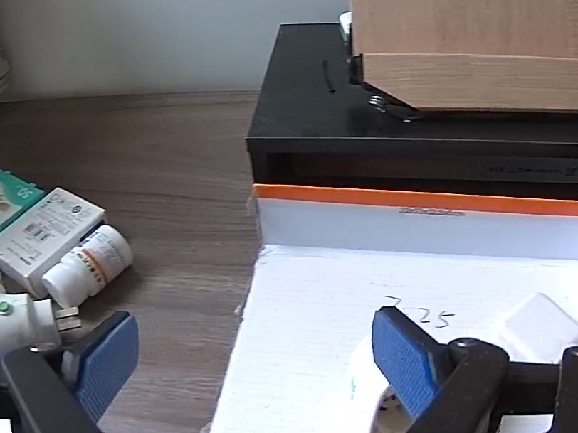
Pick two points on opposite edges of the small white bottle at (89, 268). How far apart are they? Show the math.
Physical size ≈ 3.1 cm
Opposite edges: (72, 249), (104, 286)
Size in the image = sqrt((104 - 72)^2 + (286 - 249)^2) = 49 px
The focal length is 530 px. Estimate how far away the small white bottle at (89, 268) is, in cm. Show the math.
Distance from the camera = focal length * physical size / size in the image = 530 * 3.1 / 49 = 33.5 cm
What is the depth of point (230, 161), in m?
0.449
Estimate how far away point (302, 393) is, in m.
0.269
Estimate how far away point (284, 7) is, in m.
0.494
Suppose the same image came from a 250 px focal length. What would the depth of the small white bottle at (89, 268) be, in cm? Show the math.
Distance from the camera = focal length * physical size / size in the image = 250 * 3.1 / 49 = 15.8 cm
